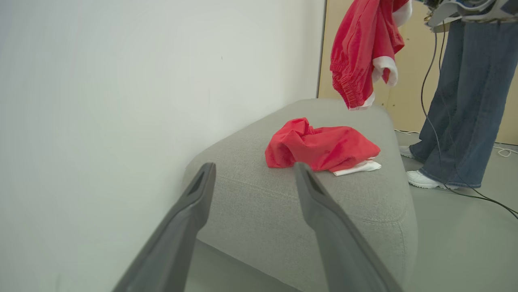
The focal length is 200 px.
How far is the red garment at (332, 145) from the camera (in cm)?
40.7
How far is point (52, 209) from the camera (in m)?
0.32
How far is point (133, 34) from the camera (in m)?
0.38
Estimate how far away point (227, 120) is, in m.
0.70
